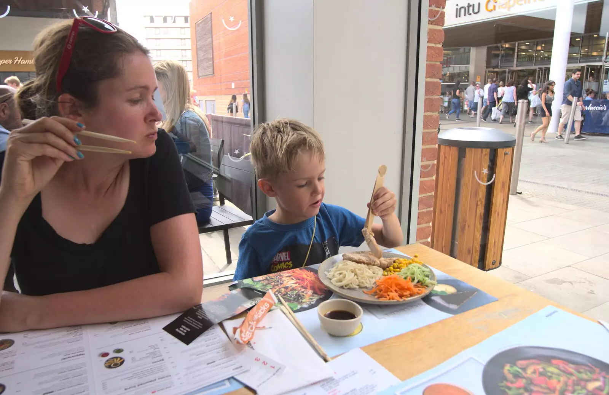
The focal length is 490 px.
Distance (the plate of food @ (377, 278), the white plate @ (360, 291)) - 3 inches
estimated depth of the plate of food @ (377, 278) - 46 inches
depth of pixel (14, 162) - 39 inches
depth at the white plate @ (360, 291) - 44 inches
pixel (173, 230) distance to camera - 46 inches
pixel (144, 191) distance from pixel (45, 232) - 9 inches
